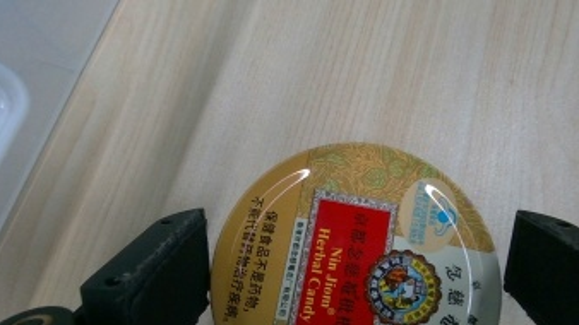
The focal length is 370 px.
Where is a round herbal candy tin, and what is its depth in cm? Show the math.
Pixel: (357, 286)
Edge pixels: (213, 276), (499, 276)
Size in pixels = 499 - 213 = 286 px
Physical size ≈ 6.9 cm
Depth = focal length * physical size / size in pixels = 370 * 6.9 / 286 = 8.9 cm
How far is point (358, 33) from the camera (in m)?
0.133
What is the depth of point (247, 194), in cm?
9.4
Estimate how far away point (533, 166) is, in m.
0.122
